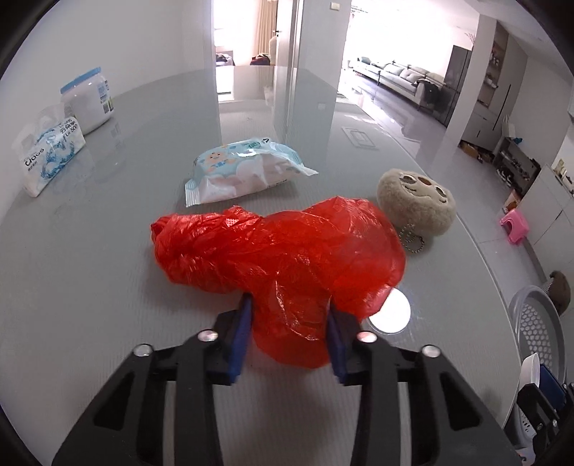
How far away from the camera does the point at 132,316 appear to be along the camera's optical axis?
0.374 feet

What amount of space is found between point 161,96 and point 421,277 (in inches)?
26.38

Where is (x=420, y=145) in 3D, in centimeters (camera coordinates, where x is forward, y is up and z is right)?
(202.2, 108.3, 152.6)

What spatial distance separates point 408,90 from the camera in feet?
10.270

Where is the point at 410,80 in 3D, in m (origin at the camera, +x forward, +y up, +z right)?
(3.180, 3.371, 2.616)

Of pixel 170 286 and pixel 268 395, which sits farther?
pixel 170 286

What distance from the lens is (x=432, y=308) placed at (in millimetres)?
130

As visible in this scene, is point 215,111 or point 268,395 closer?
point 268,395

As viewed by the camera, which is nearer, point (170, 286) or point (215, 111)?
point (170, 286)

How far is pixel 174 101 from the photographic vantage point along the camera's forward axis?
374 mm

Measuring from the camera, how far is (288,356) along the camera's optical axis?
0.310ft

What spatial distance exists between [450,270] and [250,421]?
0.615ft

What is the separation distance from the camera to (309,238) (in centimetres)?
9.8

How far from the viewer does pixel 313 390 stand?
99 millimetres

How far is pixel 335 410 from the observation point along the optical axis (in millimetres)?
92

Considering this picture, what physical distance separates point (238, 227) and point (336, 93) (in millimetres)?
511

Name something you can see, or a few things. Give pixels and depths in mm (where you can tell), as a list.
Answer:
- white tub (89, 104)
- fluffy beige plush (416, 202): 143 mm
- tissue pack (50, 157)
- grey counter (107, 286): 123 mm
- red plastic bag (280, 258): 95 mm

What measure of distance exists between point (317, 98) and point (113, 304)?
48.2cm
